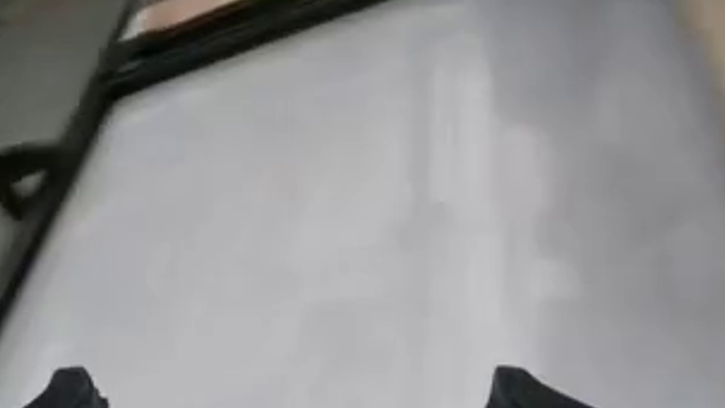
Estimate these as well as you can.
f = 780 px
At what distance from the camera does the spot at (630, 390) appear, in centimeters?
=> 32 centimeters
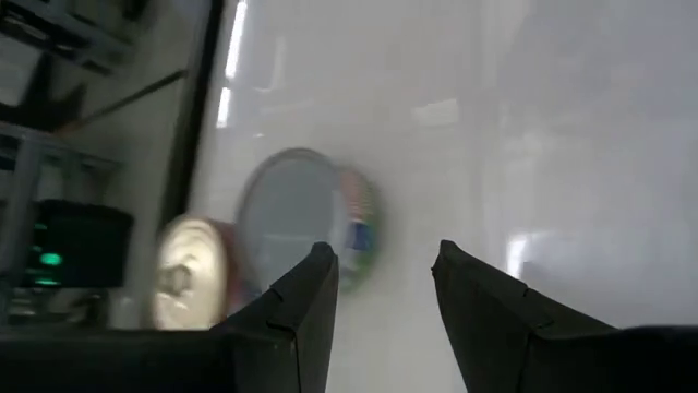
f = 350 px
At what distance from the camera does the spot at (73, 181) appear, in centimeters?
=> 255 centimeters
